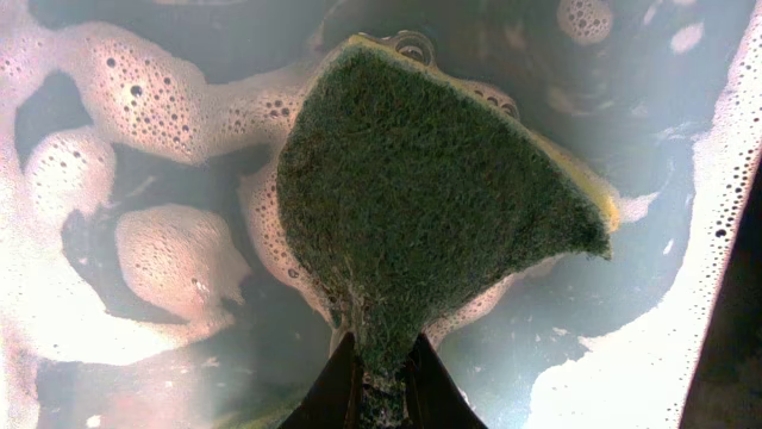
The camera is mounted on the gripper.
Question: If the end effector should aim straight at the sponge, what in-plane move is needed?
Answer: About 1.1 cm right and 3.9 cm up.

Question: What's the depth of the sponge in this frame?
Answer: The depth is 8.2 cm.

